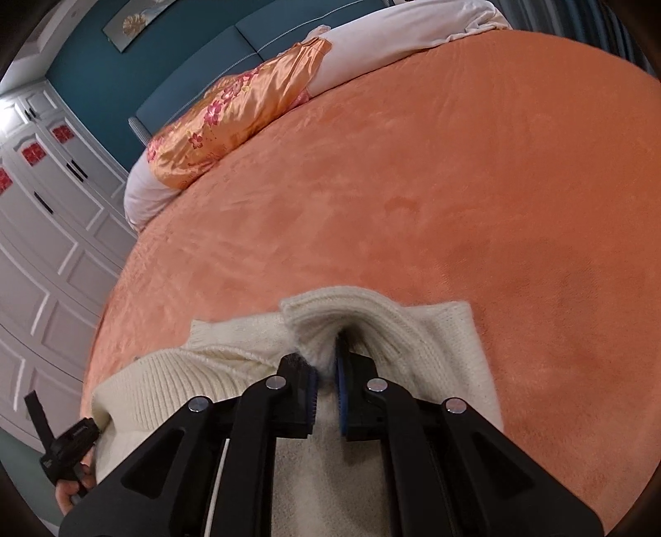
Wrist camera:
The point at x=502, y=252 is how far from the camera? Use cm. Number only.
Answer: 11.5
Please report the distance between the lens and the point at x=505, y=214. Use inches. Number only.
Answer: 4.9
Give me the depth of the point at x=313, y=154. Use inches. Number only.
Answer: 12.5
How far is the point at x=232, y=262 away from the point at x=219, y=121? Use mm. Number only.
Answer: 637
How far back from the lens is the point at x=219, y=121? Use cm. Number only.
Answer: 63.6
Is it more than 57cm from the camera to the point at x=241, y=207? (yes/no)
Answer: no
